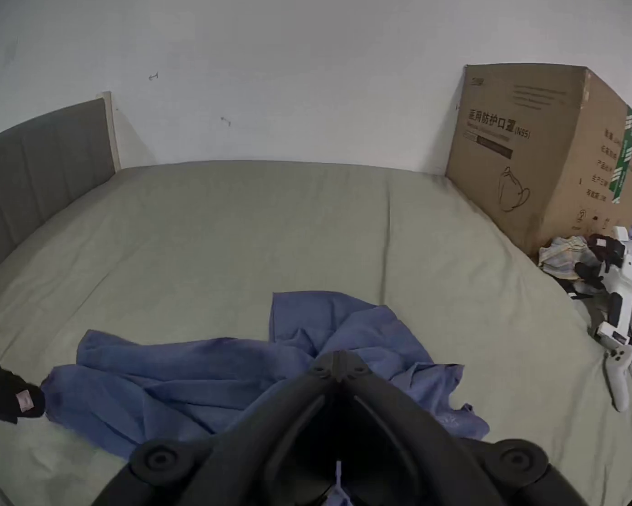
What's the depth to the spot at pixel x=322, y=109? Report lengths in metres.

0.867 m from the camera.

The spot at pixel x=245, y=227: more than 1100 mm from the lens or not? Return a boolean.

false

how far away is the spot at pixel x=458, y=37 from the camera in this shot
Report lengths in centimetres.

I'd say 65.1 cm.

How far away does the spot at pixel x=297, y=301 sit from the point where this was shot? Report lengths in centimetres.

36.3 cm, roughly.

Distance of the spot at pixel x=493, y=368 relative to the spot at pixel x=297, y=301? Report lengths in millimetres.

~291 mm

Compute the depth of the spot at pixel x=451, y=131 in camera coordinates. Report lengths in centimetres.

I'd estimate 88.6 cm.

